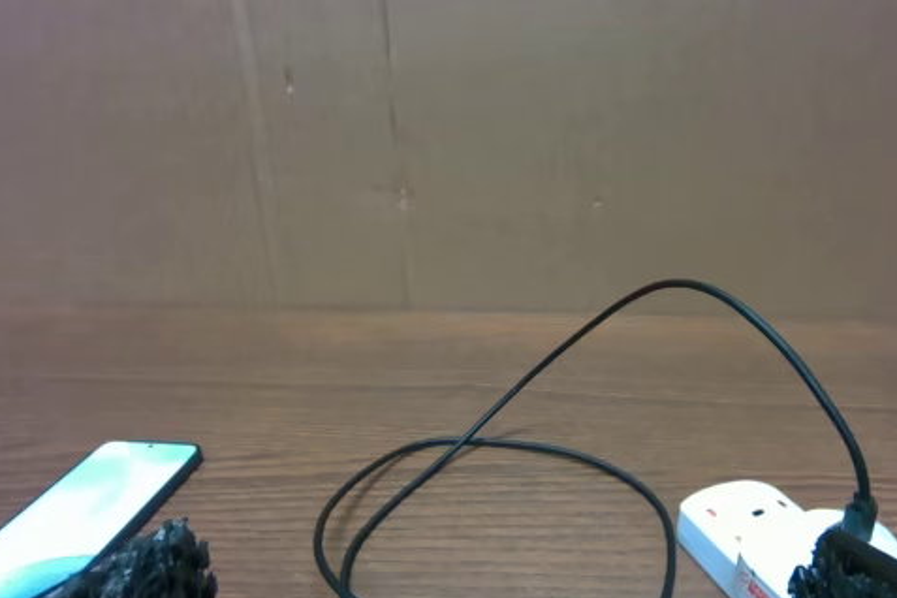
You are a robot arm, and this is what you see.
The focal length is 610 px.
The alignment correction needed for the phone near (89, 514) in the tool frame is 25.5cm left and 17.5cm down.
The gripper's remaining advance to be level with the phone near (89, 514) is 21.0cm.
